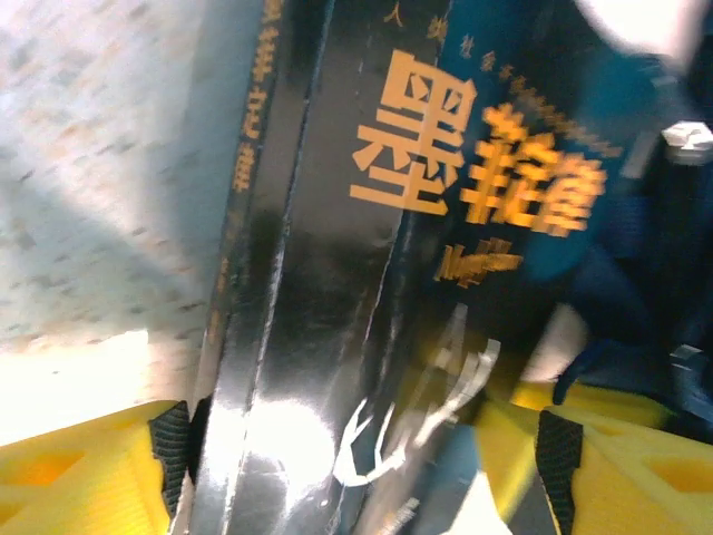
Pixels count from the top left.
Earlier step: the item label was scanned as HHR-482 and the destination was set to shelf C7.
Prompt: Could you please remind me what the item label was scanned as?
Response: The item label was scanned as HHR-482.

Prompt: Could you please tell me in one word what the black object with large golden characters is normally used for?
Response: Reading

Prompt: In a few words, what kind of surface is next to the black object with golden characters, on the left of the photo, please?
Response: A pale, speckled surface

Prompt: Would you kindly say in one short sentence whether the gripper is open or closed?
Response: The gripper is open.

Prompt: Out of the spot at (x=645, y=211) and the books near (x=334, y=279), which one is the farther away?
Response: The spot at (x=645, y=211).

Prompt: Is it more than 50 millimeters from the camera to the spot at (x=340, y=153)? Answer yes or no.
Response: Yes.

